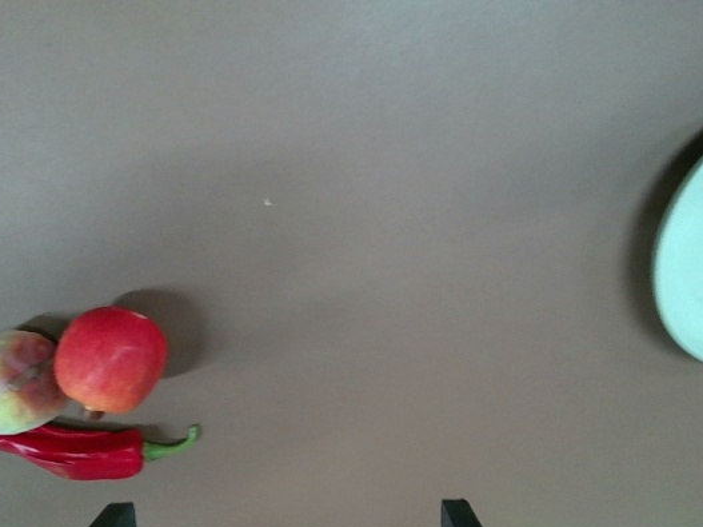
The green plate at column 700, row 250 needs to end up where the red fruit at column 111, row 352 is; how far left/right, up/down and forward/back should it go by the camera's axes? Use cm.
Left: 44.5 cm, then down: 7.8 cm, then back: 4.5 cm
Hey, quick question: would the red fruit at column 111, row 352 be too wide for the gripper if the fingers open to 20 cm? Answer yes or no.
No
